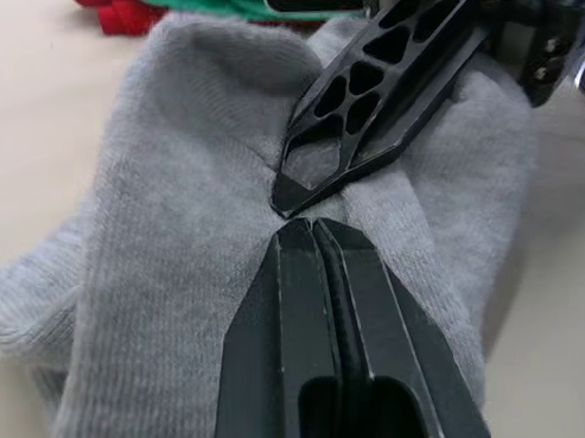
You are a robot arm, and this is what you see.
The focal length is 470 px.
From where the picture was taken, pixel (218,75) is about 0.110 m away.
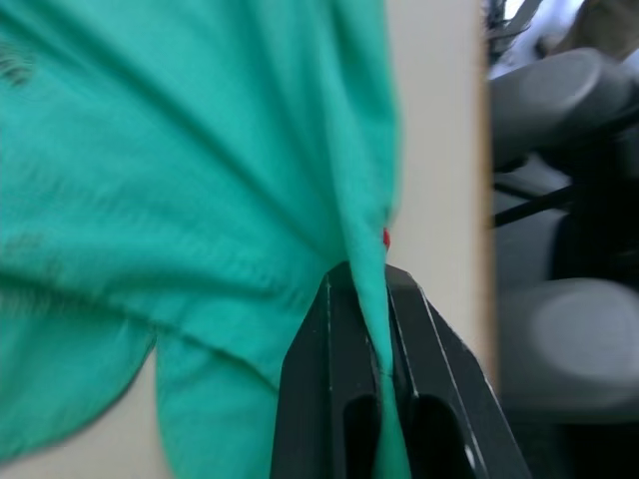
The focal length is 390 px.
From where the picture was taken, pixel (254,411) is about 0.087 m away.
